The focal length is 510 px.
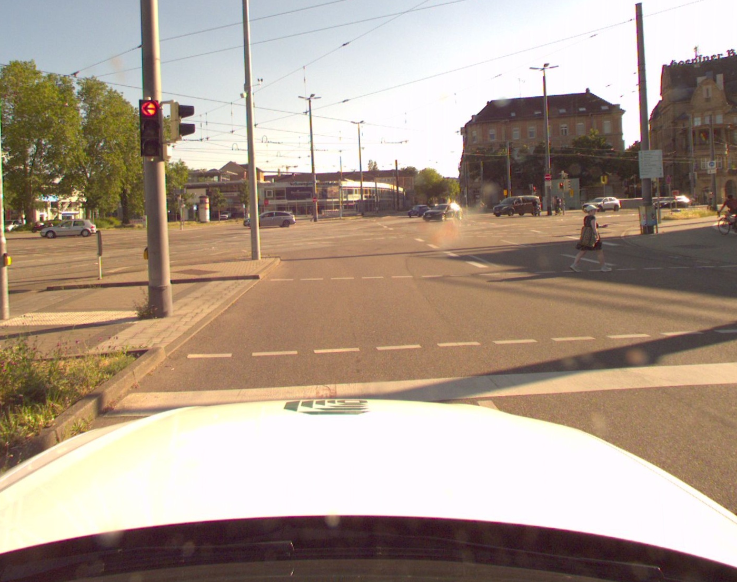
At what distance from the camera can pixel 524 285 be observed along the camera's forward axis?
34.6 ft

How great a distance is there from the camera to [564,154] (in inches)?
3160

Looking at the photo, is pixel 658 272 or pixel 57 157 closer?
pixel 658 272

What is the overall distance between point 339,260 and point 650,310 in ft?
29.7

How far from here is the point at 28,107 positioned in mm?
47593

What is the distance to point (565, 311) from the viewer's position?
794cm

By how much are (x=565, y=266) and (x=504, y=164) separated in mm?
70606

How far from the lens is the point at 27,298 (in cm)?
991

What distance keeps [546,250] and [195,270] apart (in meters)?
11.8

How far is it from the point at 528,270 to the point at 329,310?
22.3 feet

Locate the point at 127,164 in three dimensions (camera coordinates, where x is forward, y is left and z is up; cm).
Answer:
(6967, 3522, 1791)

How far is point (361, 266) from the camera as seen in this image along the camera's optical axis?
14.1 metres

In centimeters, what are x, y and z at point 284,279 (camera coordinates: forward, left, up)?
(1135, 190, 26)

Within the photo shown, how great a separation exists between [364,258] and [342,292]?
6.62m

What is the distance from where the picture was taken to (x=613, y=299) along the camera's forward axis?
8888 mm

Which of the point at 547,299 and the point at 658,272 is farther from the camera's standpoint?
the point at 658,272

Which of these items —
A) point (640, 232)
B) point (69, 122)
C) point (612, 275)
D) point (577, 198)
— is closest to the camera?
point (612, 275)

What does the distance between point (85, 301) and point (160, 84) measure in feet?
14.7

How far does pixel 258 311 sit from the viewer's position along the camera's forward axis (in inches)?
312

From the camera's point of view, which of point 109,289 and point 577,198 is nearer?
point 109,289

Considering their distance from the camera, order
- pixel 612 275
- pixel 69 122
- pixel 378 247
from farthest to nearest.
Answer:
pixel 69 122, pixel 378 247, pixel 612 275

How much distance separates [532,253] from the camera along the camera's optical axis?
56.1ft

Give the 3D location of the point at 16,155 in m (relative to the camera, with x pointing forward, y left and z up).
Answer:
(50.95, 38.62, 14.34)
